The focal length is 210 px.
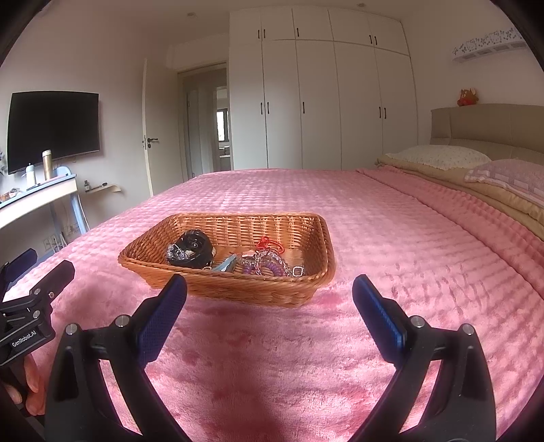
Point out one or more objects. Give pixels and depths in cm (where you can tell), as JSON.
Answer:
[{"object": "pink bedspread", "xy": [391, 238], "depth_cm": 38.6}, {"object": "brown wicker basket", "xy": [252, 289], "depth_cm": 21.5}, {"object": "red cord", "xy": [269, 243]}, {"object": "beige headboard", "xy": [490, 126]}]

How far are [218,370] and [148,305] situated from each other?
126mm

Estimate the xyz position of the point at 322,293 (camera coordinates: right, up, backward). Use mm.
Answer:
(66, -93, -255)

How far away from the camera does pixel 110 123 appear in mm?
1418

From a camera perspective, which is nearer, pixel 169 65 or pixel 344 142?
pixel 344 142

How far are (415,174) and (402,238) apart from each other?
2.669 feet

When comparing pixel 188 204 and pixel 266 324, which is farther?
pixel 188 204

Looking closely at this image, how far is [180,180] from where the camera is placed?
277.7 centimetres

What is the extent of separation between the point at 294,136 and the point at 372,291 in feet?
6.852

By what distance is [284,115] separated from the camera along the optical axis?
1.900 m

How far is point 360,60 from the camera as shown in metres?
1.582

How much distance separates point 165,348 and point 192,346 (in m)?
0.032

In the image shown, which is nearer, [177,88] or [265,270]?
[265,270]

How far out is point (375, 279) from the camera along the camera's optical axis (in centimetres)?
26.8

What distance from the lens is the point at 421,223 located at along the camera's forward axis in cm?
45.2

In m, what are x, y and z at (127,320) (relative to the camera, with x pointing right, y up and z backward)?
(-0.057, -0.040, -0.062)

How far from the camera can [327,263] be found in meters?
0.215

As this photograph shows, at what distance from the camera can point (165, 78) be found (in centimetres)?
200.9
